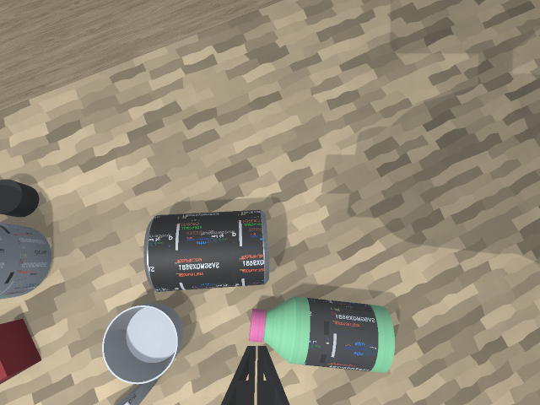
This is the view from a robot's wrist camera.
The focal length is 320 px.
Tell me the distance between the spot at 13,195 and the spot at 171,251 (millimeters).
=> 190 mm.
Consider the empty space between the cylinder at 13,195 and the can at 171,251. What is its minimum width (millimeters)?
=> 140 mm.
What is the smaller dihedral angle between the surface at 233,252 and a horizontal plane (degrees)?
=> 8°.
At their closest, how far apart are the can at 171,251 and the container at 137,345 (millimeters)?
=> 13 mm.
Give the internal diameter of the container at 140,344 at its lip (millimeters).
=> 65 mm.
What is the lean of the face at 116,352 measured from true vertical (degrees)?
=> 5°.
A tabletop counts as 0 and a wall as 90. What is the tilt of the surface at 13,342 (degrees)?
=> 90°.
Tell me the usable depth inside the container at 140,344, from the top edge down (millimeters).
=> 43 mm.
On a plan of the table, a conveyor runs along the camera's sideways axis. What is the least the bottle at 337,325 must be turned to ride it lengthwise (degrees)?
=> 6°.
